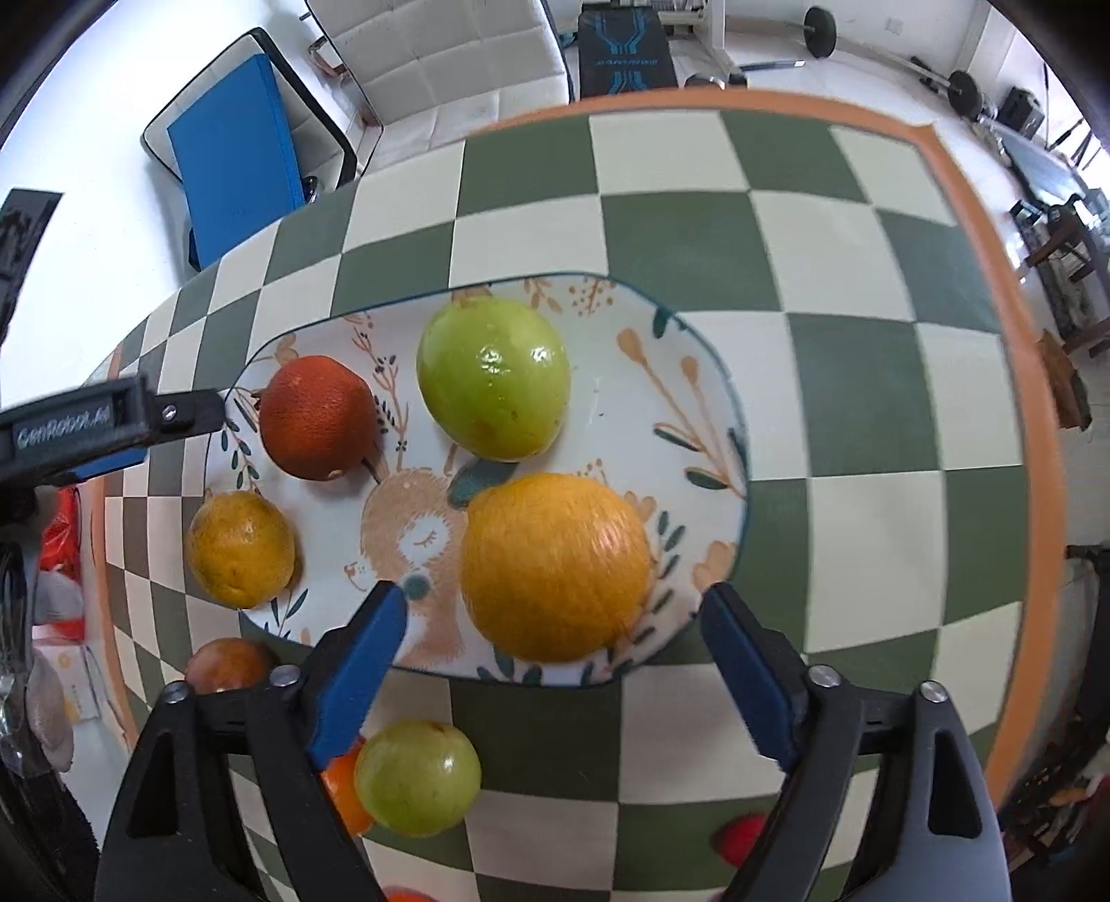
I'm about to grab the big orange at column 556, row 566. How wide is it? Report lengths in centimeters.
5.8 centimeters.
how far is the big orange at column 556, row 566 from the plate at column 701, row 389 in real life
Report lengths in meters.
0.084 meters.
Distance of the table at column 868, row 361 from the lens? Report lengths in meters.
0.154 meters.
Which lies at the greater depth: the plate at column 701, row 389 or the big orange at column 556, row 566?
The plate.
